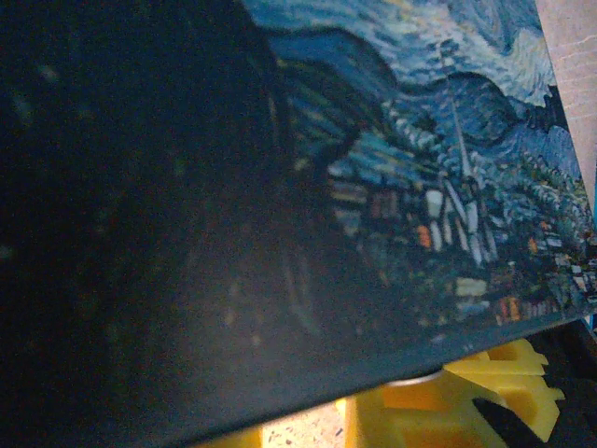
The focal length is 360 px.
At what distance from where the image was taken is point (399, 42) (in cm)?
6.8

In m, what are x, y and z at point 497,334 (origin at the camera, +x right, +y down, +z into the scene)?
(0.040, 0.022, 0.072)

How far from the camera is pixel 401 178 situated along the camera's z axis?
63mm

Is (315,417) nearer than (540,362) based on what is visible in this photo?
No

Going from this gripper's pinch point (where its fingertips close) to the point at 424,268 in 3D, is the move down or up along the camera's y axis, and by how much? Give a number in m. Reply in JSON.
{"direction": "up", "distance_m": 0.026}

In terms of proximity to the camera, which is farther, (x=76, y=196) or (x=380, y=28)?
(x=380, y=28)

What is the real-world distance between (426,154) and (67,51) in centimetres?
5.7

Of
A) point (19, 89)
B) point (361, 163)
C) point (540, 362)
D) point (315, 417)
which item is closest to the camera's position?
point (19, 89)

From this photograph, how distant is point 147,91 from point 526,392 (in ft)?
0.427

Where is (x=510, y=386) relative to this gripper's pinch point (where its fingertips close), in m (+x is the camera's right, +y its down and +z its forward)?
(0.065, 0.017, 0.019)

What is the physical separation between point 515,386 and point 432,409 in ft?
0.234

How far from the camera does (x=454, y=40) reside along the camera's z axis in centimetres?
7.8

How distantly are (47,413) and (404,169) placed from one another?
0.194ft

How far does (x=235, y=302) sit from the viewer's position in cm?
4.6

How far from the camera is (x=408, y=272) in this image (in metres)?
0.061

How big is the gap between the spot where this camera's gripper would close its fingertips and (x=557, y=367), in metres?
0.089

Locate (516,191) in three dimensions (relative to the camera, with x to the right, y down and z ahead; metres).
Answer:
(0.050, -0.007, 0.082)

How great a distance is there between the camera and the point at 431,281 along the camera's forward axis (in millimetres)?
63

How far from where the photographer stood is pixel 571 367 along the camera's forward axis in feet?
0.398

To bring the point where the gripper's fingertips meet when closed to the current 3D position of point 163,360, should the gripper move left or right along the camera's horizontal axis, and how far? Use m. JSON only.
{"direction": "left", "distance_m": 0.016}

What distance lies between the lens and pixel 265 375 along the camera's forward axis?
0.046 meters

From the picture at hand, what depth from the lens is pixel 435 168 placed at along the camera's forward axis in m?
0.068

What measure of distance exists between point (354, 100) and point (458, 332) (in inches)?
1.79

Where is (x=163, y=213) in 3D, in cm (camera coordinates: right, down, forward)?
(-1.6, -0.1, 4.3)

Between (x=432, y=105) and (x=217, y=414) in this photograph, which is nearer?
(x=217, y=414)

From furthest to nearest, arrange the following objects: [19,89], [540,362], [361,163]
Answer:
[540,362]
[361,163]
[19,89]
